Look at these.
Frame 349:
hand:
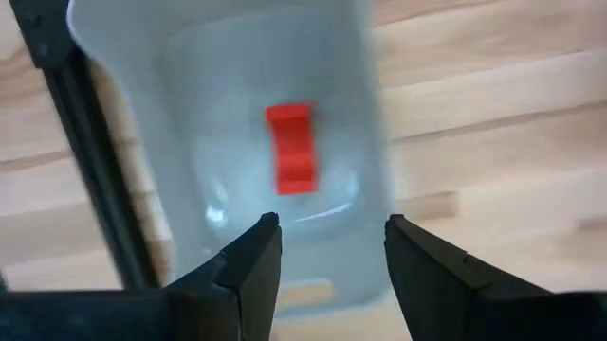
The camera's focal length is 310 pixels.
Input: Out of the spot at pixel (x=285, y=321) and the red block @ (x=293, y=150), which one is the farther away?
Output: the spot at pixel (x=285, y=321)
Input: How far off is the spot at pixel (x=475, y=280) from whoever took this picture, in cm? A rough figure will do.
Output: 6 cm
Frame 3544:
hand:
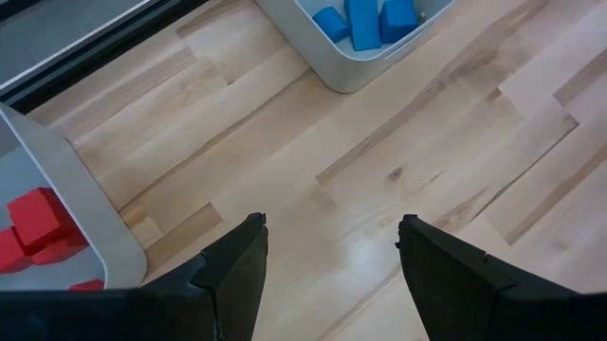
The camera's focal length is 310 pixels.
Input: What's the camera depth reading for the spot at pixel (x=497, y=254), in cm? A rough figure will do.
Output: 30 cm
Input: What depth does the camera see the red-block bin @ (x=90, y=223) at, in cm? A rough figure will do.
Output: 23 cm
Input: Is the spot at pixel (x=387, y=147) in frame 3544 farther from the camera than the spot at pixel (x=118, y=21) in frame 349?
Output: yes
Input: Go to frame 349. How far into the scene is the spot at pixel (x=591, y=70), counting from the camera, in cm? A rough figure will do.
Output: 22 cm
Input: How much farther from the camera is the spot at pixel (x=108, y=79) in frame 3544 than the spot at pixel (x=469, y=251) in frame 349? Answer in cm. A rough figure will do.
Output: 6 cm
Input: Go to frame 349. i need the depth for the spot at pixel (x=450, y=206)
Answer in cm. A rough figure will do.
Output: 25 cm
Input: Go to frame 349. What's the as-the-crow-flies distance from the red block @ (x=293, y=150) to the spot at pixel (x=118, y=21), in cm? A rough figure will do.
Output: 13 cm
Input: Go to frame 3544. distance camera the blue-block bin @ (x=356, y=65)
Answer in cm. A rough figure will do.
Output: 25 cm
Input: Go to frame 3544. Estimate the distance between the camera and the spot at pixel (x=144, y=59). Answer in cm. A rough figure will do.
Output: 32 cm
